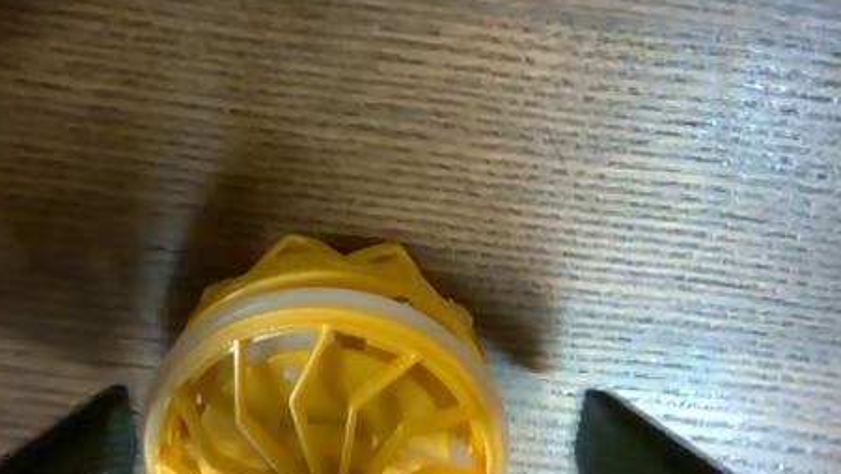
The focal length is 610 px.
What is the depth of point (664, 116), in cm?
9.3
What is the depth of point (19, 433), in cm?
11.1
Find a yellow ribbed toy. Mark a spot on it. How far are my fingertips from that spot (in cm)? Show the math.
Where the fingertips would meet: at (360, 416), depth ≈ 9.5 cm
Yellow ribbed toy: at (327, 428), depth ≈ 8.0 cm
Ahead = object depth - fingertip depth = 8.0 - 9.5 = -1.5 cm
Right of the fingertips ≈ -0.4 cm
Down from the fingertips ≈ -0.4 cm
Total distance = √(ahead² + right² + down²) = √((-1.5)² + (-0.4)² + (-0.4)²) = 1.6 cm
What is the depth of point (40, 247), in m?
0.099
